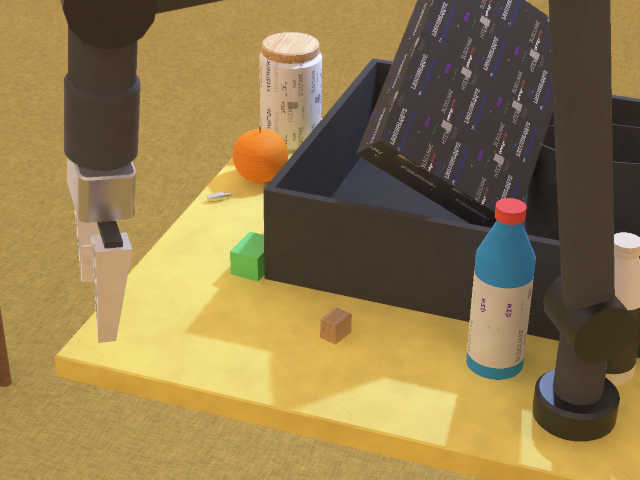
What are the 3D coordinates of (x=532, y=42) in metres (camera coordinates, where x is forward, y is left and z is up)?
(1.450, -0.251, 0.233)

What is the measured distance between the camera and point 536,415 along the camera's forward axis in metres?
1.221

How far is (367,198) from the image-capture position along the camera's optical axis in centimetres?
160.6

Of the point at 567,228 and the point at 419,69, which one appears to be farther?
the point at 419,69

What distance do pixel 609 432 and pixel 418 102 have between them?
1.344ft

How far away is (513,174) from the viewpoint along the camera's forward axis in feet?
4.565

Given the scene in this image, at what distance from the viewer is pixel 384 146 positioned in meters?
1.324

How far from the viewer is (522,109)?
1.419m

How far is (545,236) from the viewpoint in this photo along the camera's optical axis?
4.718ft

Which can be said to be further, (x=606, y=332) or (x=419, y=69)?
(x=419, y=69)

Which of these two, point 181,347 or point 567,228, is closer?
point 567,228

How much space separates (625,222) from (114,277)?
2.213ft

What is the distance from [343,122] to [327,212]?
258 mm

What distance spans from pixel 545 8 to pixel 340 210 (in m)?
3.412

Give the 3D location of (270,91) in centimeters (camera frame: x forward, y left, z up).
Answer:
(168.1, 6.8, 20.3)

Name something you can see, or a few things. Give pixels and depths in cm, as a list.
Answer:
- box [465, 104]: 138.3 cm
- jar [290, 86]: 166.7 cm

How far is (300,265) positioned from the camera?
1418mm

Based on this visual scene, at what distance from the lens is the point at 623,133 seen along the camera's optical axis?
1.545m
